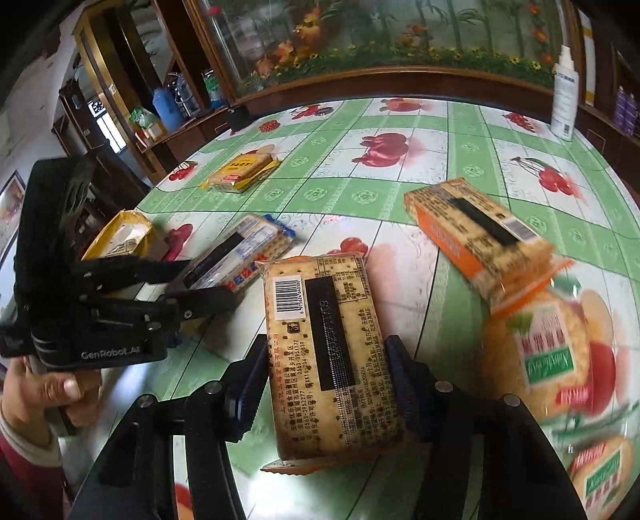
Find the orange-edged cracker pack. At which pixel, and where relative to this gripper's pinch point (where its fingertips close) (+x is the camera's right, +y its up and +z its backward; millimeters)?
(332, 356), offset (1, 2, 27)

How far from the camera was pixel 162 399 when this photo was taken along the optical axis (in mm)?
134

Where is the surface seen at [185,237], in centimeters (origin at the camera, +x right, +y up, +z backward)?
(-16.2, 4.4, -24.7)

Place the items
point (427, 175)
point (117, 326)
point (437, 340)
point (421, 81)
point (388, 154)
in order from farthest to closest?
point (421, 81), point (388, 154), point (427, 175), point (437, 340), point (117, 326)

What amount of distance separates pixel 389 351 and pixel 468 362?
48 millimetres

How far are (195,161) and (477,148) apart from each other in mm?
508

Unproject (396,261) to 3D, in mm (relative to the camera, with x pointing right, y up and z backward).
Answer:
(45, 9, -156)

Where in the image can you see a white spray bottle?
(564, 96)

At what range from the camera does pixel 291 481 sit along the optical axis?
9.1 centimetres

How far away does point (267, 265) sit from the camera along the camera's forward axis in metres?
0.134

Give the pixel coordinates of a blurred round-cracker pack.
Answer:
(548, 356)

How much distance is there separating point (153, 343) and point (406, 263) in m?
0.152

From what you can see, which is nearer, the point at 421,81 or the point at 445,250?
the point at 445,250

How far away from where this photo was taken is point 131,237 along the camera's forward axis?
303mm

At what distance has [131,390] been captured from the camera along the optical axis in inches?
5.67

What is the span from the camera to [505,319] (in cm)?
9.8

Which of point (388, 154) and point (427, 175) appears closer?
point (427, 175)

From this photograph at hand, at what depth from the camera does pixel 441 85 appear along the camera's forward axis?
703 mm

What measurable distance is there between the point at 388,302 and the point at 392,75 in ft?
3.516

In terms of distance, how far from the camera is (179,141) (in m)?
1.208
